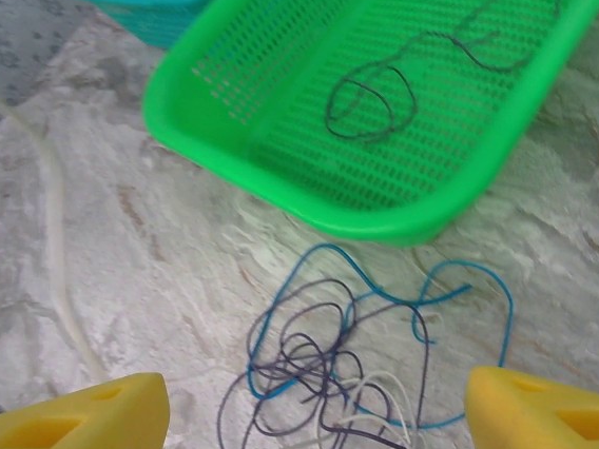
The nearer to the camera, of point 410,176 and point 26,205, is point 410,176.
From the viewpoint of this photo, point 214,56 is 0.338m away.
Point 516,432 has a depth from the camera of 0.071m.
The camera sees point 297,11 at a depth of 0.375m.
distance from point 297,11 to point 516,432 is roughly 0.384m
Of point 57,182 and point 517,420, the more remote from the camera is point 57,182.
